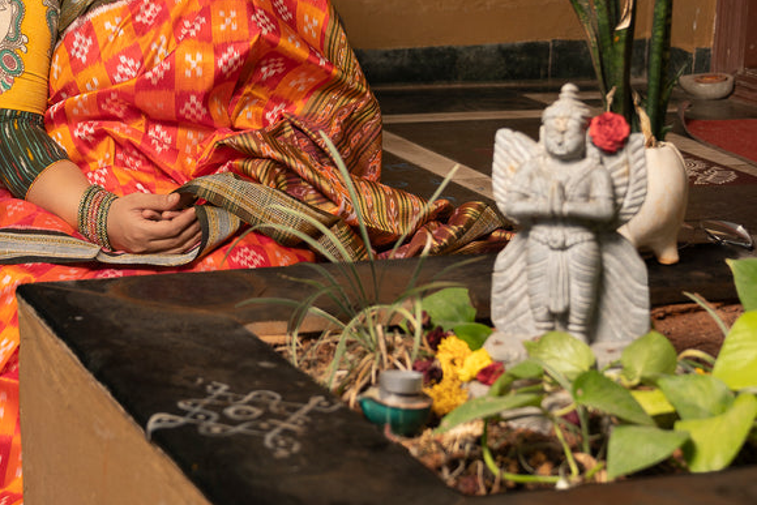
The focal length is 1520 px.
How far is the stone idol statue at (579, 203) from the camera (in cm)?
136.8
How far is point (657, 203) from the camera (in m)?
1.745
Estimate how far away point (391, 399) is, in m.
1.309
